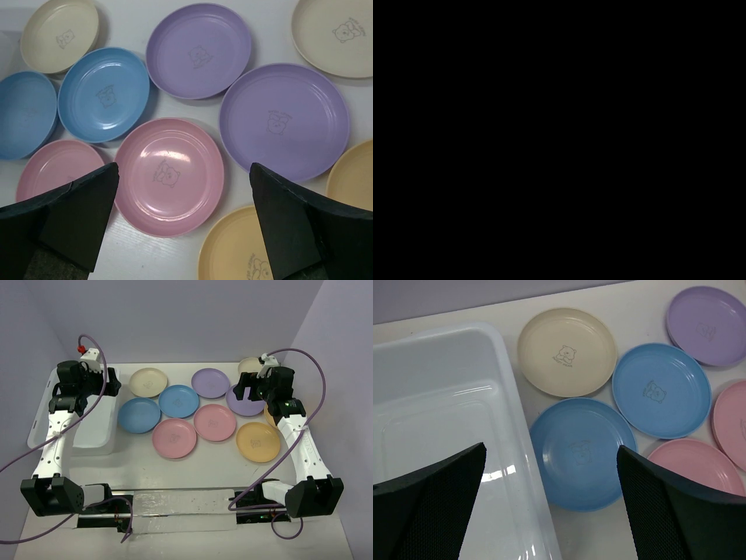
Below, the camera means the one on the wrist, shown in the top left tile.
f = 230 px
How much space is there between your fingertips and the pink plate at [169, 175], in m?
0.261 metres, roughly.
